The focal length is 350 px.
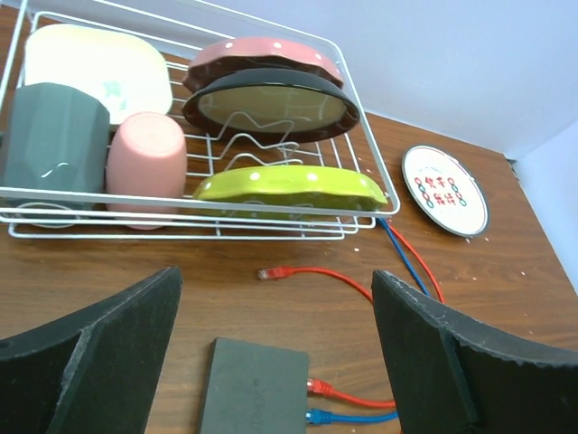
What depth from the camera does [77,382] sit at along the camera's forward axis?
77 mm

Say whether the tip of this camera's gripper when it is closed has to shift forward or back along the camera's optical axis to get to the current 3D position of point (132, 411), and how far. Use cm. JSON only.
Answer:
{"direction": "back", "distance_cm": 4.4}

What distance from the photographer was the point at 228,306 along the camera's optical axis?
38.4cm

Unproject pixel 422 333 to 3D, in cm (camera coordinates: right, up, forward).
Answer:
(3.4, -3.0, 9.3)

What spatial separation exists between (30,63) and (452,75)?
65.1 cm

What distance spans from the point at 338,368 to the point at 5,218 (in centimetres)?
35.5

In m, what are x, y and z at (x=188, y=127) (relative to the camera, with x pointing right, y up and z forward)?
(-0.145, 0.124, 0.476)

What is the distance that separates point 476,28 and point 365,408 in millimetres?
599

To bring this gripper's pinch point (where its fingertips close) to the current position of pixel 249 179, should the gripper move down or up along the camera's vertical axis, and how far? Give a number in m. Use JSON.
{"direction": "up", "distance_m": 0.056}

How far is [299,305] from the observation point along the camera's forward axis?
42.1cm

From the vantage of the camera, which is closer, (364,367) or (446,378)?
(446,378)

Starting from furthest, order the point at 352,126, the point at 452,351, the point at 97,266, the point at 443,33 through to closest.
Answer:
1. the point at 443,33
2. the point at 352,126
3. the point at 97,266
4. the point at 452,351

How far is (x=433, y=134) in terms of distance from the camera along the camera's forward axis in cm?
76.9

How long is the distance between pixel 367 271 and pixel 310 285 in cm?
9.6

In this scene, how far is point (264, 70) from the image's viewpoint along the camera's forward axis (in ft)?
1.115

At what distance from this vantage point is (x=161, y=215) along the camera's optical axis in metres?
0.326

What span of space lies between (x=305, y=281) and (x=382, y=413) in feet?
0.565

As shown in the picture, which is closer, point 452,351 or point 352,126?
point 452,351

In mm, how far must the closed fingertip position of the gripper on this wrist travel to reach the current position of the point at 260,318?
260

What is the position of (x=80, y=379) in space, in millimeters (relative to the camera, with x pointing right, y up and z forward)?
(-48, -36, 78)

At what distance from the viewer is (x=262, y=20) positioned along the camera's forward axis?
20.33 inches

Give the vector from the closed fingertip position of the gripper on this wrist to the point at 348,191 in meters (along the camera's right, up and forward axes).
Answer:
(0.051, 0.048, 0.137)

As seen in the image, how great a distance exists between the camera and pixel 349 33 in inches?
21.96

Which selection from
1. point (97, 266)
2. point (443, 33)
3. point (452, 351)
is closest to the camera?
point (452, 351)

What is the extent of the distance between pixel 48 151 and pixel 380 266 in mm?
413

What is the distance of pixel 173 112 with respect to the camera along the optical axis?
480 millimetres

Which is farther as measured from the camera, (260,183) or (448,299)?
(448,299)
